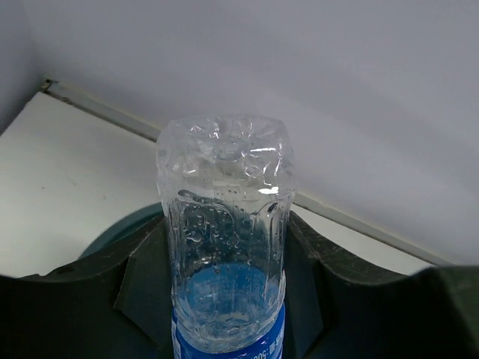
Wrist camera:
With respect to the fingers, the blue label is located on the right.
